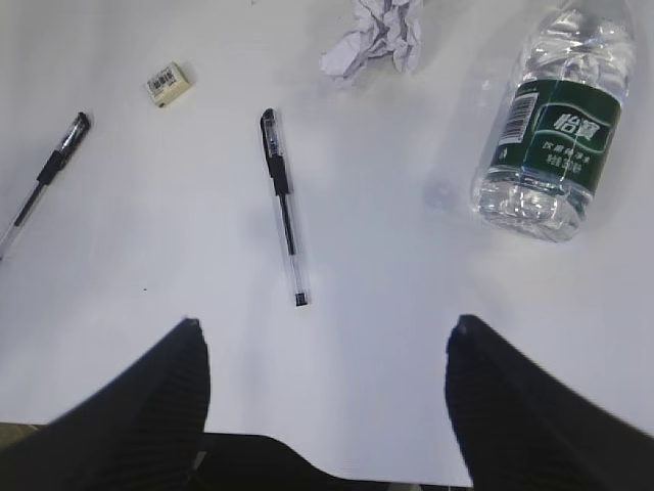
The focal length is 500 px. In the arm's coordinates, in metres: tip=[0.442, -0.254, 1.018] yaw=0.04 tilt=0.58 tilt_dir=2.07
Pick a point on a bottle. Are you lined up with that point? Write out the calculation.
Bottle: pixel (551, 134)
Going straight down, the gripper lands at: (412, 290)
Offset right in the picture ≈ 0.083 m
Offset up in the picture ≈ 0.090 m
Picture right, in the arm's axes = (cos(yaw), sin(yaw)) = (cos(0.04), sin(0.04)) = (0.999, 0.040)
Picture up, in the arm's axes = (-sin(yaw), cos(yaw)) = (-0.040, 0.999)
Move = offset right × picture right + offset up × picture up = 0.083 × (0.999, 0.040) + 0.090 × (-0.040, 0.999) = (0.079, 0.093) m
New position = tip + move = (0.442, -0.254) + (0.079, 0.093) = (0.521, -0.161) m
Length of the move = √(0.079² + 0.093²) = 0.122 m
Lined up (within 0.02 m)? 0.122 ≥ 0.02, so no
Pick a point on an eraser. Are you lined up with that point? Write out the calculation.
Eraser: pixel (169, 84)
Going straight down, the gripper lands at: (412, 290)
Offset right in the picture ≈ -0.192 m
Offset up in the picture ≈ 0.164 m
Picture right, in the arm's axes = (cos(yaw), sin(yaw)) = (cos(0.04), sin(0.04)) = (0.999, 0.040)
Picture up, in the arm's axes = (-sin(yaw), cos(yaw)) = (-0.040, 0.999)
Move = offset right × picture right + offset up × picture up = -0.192 × (0.999, 0.040) + 0.164 × (-0.040, 0.999) = (-0.198, 0.156) m
New position = tip + move = (0.442, -0.254) + (-0.198, 0.156) = (0.244, -0.098) m
Length of the move = √((-0.198)² + 0.156²) = 0.252 m
Lined up (within 0.02 m)? 0.252 ≥ 0.02, so no
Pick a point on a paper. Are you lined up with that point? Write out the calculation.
Paper: pixel (378, 35)
Going straight down, the gripper lands at: (412, 290)
Offset right in the picture ≈ -0.017 m
Offset up in the picture ≈ 0.171 m
Picture right, in the arm's axes = (cos(yaw), sin(yaw)) = (cos(0.04), sin(0.04)) = (0.999, 0.040)
Picture up, in the arm's axes = (-sin(yaw), cos(yaw)) = (-0.040, 0.999)
Move = offset right × picture right + offset up × picture up = -0.017 × (0.999, 0.040) + 0.171 × (-0.040, 0.999) = (-0.024, 0.170) m
New position = tip + move = (0.442, -0.254) + (-0.024, 0.170) = (0.418, -0.084) m
Length of the move = √((-0.024)² + 0.170²) = 0.172 m
Lined up (within 0.02 m)? 0.172 ≥ 0.02, so no
